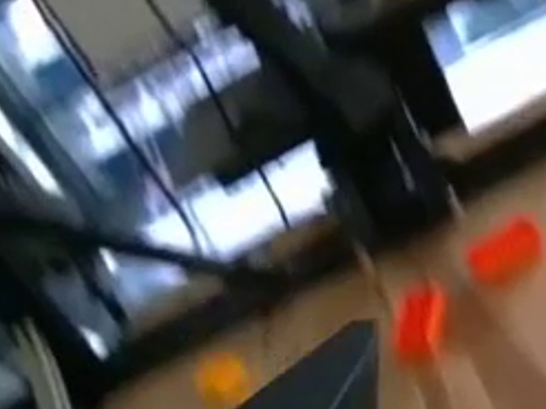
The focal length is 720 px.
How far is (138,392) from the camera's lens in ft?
2.488

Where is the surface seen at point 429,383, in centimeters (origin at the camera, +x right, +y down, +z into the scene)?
(11.6, 13.3, 51.9)

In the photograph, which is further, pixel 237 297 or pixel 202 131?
pixel 202 131

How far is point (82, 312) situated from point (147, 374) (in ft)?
0.301

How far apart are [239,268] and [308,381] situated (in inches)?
25.94

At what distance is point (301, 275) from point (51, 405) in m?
0.261

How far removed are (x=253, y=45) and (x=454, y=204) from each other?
9.81 inches

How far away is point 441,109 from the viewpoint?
43.32 inches

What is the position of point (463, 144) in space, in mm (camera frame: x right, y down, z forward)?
(216, -68, 795)

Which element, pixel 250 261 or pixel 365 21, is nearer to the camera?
pixel 250 261

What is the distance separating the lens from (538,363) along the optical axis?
47.2 centimetres

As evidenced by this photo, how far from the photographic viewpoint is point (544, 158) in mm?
714

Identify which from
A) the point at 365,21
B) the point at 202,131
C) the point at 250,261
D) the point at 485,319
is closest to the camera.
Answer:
the point at 485,319

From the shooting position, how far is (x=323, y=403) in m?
0.076

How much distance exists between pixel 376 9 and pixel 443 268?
1.797 ft

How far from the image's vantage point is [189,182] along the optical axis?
1080mm

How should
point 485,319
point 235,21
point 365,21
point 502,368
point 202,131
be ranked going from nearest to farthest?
point 502,368 → point 485,319 → point 235,21 → point 365,21 → point 202,131

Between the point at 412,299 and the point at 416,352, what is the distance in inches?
2.19

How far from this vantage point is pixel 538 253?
1.897ft

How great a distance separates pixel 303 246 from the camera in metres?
0.786

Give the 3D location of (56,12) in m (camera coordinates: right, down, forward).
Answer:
(-0.931, -0.853, 3.496)

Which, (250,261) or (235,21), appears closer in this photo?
(235,21)

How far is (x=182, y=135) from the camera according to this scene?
128.2 cm
